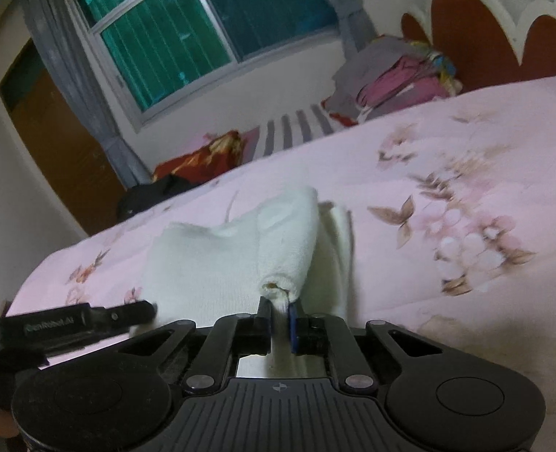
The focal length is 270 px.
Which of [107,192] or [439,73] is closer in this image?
[439,73]

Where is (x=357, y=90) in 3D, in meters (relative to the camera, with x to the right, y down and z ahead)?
(0.378, -0.641, 1.131)

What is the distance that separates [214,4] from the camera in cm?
126.0

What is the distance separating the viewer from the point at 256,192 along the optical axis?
37.1 cm

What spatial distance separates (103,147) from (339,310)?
81.39 inches

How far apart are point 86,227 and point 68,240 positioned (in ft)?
0.860

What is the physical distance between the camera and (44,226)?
1.787 metres

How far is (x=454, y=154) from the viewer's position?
0.871 ft

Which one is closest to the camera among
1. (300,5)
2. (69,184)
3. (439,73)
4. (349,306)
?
(349,306)

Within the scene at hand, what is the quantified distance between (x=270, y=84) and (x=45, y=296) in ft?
5.454

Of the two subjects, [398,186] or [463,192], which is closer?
[463,192]

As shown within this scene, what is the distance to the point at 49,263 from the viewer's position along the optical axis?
23.10 inches

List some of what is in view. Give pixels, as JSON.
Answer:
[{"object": "window", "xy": [193, 34]}]

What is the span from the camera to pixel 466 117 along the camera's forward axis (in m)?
0.308

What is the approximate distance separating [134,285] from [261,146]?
118.0 centimetres

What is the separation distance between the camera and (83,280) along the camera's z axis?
396mm

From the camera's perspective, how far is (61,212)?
1987 millimetres

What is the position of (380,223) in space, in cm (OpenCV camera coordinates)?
(9.7, -0.2, 24.4)
